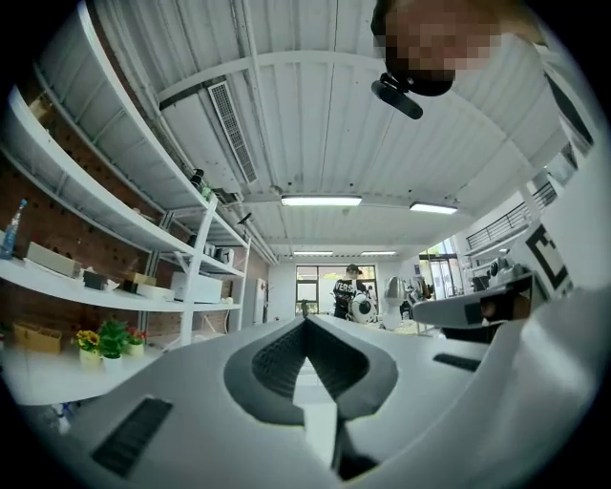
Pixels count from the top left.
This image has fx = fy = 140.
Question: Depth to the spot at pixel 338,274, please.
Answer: 588.7 cm from the camera.

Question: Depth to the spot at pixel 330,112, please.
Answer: 124.9 cm from the camera.

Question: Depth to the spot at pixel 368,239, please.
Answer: 443.5 cm from the camera.

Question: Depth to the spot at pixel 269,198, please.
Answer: 246.0 cm from the camera.

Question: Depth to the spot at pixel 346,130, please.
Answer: 145.0 cm from the camera.

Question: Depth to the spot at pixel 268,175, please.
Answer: 213.5 cm from the camera.

